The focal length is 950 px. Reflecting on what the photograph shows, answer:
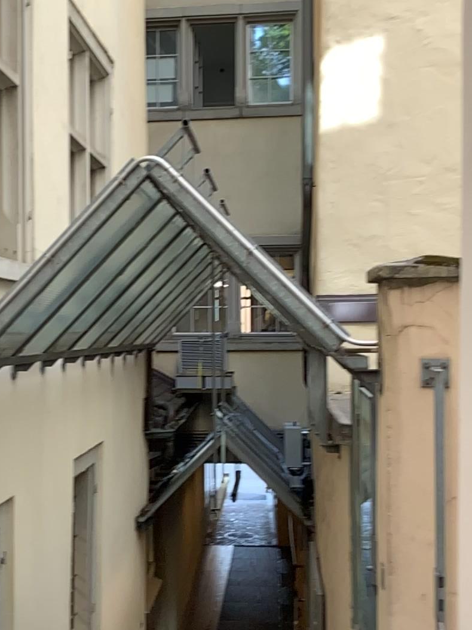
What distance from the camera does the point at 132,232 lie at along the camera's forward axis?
14.4 ft

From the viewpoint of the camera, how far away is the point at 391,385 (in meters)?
3.45

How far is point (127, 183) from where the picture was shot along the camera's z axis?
3943 mm

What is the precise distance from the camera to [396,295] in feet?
11.4

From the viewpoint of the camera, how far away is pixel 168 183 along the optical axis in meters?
3.88

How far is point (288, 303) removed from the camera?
398 cm

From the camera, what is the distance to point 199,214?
384 centimetres

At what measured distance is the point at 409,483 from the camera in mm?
3416
